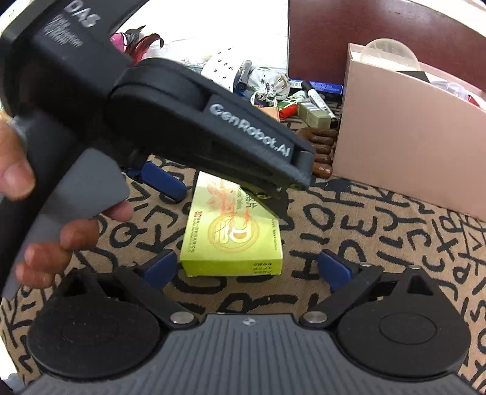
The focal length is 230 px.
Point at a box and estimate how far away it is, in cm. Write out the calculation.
Location: (231, 236)
Edges: (187, 224), (278, 223)
Span in pixels = √((278 − 187)² + (224 − 223)²) = 91 px
Actual span ≈ 6.5 cm
Distance = focal length × actual span ÷ span in pixels = 230 × 6.5 ÷ 91 = 16.4 cm
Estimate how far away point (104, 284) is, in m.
0.072
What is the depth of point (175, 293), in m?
0.140
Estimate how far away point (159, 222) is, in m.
0.190
